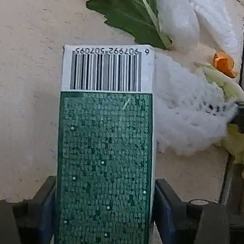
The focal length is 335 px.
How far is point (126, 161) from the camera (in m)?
0.124
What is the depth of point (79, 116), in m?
0.127
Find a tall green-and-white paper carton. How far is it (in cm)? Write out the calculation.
Pixel: (104, 156)
Opposite edges: (57, 160), (153, 163)
Apparent span = √((153 - 57)² + (163 - 160)²) = 96 px
Physical span ≈ 3.7 cm
Distance from the camera = focal length · physical span / apparent span = 335 · 3.7 / 96 = 12.9 cm
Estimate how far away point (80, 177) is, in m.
0.125
